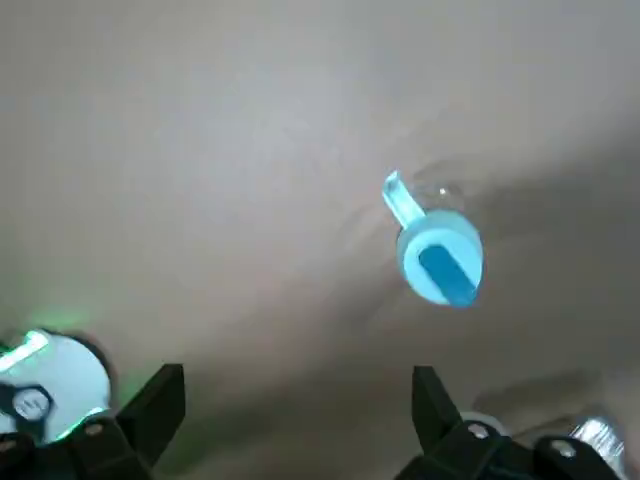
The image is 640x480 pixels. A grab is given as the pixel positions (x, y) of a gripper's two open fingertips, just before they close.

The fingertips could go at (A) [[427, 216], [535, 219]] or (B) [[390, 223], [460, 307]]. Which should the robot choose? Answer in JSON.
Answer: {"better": "B", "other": "finger_hits_object"}

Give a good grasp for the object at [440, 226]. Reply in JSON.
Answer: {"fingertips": [[404, 288], [448, 203]]}

